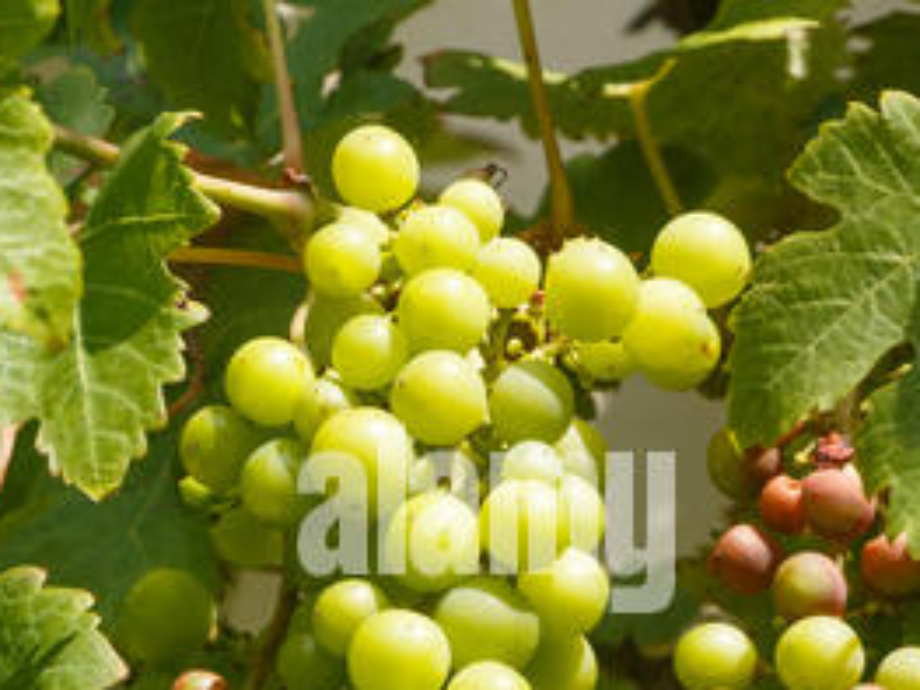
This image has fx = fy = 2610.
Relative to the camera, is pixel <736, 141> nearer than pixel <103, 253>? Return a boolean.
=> false
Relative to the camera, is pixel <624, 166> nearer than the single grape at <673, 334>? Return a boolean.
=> false
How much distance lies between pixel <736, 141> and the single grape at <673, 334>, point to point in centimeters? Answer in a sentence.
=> The distance is about 14.1 centimetres.
